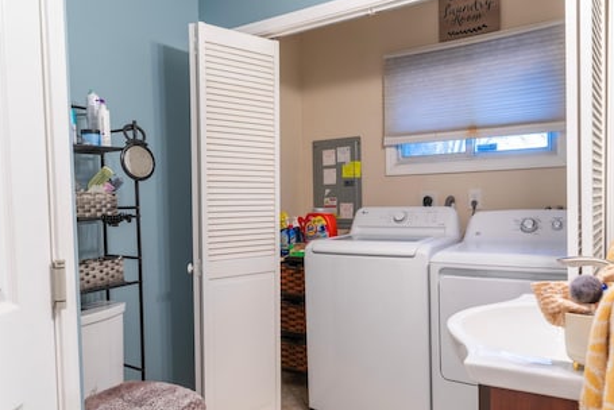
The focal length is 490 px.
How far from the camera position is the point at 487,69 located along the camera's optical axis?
3005mm

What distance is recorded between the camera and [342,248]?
2.52 metres

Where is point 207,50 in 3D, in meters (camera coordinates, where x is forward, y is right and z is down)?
(2.39, -0.48, -0.74)

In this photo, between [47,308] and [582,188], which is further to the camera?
[582,188]

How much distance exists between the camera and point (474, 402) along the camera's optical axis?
217 cm

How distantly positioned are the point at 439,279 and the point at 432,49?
1657 mm

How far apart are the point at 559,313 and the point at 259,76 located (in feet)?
6.63

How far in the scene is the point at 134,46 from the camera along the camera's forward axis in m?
2.50

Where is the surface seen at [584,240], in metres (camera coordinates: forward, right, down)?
(1.56, 0.90, 0.12)

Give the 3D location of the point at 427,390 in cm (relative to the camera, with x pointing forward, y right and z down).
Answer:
(230, 58, 89)

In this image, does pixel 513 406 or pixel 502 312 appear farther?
pixel 502 312

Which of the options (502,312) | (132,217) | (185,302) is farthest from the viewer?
(185,302)

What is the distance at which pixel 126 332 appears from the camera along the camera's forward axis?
7.91ft

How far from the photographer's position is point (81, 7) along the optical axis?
88.5 inches

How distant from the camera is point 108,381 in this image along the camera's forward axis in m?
1.94

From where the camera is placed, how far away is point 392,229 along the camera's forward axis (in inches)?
120

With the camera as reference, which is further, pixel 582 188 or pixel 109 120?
pixel 109 120

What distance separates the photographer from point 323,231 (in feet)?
10.9

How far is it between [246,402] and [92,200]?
50.7 inches

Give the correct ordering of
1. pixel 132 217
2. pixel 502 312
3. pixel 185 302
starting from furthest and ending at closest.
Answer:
pixel 185 302, pixel 132 217, pixel 502 312

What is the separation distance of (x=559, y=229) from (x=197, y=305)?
6.17 ft

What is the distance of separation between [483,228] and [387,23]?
1.58 m

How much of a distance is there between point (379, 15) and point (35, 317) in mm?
3050
